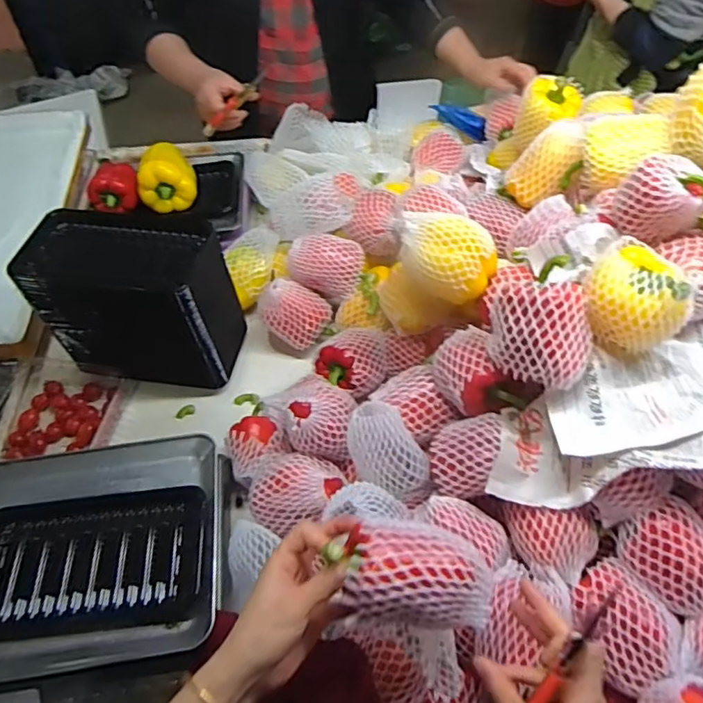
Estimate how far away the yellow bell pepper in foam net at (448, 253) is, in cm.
68.4
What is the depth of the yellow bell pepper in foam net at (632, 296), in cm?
58.1
